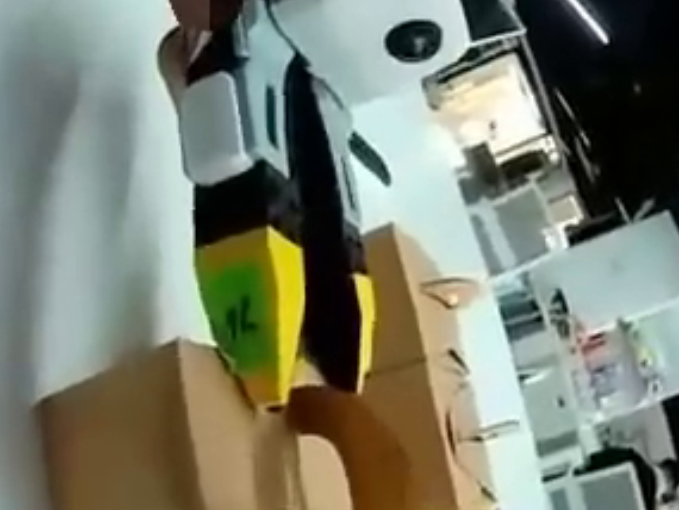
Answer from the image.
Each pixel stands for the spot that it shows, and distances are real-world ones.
line length the spot at pixel column 356, row 334 to the spot at pixel column 494, row 332 = 89.1 centimetres
3D distance between the spot at pixel column 410, row 444 and the spot at pixel column 608, row 384 = 369.8 centimetres
closest between the spot at pixel column 53, row 375 and the spot at pixel column 410, row 444 = the spot at pixel column 53, row 375
the spot at pixel column 608, row 384 z-depth = 329.0 centimetres
the spot at pixel column 356, row 334/the spot at pixel column 148, row 470 farther from lens = the spot at pixel column 356, row 334
the spot at pixel column 494, row 332 z distance from camera = 101.7 centimetres
